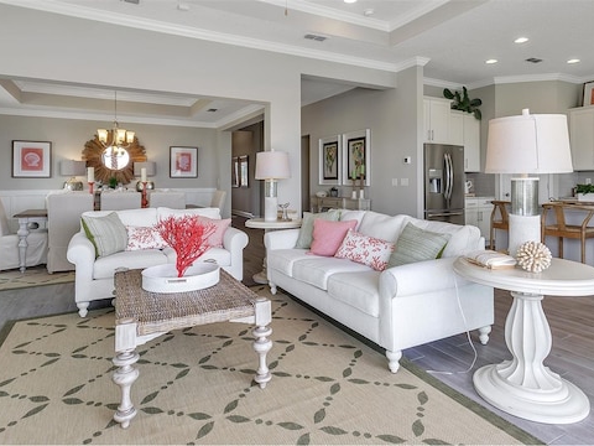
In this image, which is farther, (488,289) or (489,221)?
(489,221)

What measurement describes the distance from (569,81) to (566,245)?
11.4 feet

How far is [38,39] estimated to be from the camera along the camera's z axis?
4.09 meters

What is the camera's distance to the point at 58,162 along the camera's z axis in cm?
830

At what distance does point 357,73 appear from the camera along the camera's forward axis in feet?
18.2

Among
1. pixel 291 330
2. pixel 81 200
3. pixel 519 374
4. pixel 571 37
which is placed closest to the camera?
pixel 519 374

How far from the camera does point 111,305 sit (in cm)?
399

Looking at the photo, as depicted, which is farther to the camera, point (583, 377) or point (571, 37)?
point (571, 37)

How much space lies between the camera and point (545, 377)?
203 cm

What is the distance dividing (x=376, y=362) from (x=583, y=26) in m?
4.37

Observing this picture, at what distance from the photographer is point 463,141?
6.65m

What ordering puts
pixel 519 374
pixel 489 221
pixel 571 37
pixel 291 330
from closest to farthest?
pixel 519 374 < pixel 291 330 < pixel 571 37 < pixel 489 221

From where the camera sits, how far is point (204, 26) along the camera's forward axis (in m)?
4.55

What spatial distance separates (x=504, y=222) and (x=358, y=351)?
3.18 m

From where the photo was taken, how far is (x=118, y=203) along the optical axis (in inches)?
229

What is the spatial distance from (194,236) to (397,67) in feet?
14.5

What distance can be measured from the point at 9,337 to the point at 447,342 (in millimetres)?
3177

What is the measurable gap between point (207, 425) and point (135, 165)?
26.2 feet

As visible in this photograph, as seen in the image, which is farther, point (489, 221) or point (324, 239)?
point (489, 221)

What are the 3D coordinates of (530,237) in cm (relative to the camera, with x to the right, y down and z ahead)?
(126, 8, 215)

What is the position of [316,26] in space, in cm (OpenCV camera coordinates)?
(22, -216, 455)

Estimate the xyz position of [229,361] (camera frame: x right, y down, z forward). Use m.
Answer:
(-0.42, 0.87, 2.64)

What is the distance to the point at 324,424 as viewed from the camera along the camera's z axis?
75.3 inches
